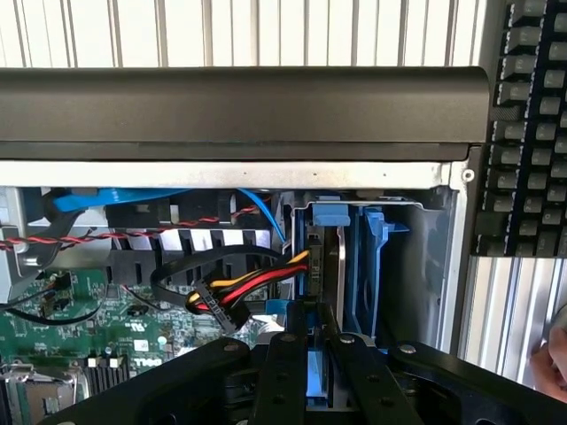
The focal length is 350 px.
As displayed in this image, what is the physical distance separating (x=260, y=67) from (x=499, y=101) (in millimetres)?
225

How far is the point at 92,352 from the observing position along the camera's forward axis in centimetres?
33.6

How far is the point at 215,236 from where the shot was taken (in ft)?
0.735

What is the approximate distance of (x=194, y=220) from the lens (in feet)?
0.686

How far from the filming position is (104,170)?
0.144 m

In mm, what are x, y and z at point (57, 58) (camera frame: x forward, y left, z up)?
(302, 198, 138)

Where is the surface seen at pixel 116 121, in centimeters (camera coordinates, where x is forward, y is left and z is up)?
(13.9, 6.7, 3.8)

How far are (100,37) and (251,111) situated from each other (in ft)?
0.805

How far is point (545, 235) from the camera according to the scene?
284 mm

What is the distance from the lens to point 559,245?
0.287m

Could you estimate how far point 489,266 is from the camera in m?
0.328

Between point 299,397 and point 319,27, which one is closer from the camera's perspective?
point 299,397

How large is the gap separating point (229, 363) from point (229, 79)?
0.104 metres

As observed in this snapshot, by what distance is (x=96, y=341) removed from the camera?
0.334m

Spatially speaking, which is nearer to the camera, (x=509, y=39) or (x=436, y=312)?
(x=436, y=312)

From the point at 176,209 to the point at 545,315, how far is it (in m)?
0.361

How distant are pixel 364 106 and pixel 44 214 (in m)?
0.163

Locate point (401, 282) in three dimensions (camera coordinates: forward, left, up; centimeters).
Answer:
(21.7, -7.4, -4.1)

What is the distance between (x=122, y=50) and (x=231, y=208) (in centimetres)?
19.7

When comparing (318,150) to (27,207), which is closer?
(318,150)

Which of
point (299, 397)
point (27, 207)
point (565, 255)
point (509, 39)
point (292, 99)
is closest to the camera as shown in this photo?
point (299, 397)

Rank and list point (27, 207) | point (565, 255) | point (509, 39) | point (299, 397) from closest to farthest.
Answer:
point (299, 397)
point (27, 207)
point (509, 39)
point (565, 255)

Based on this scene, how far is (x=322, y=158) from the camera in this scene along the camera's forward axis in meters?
0.140
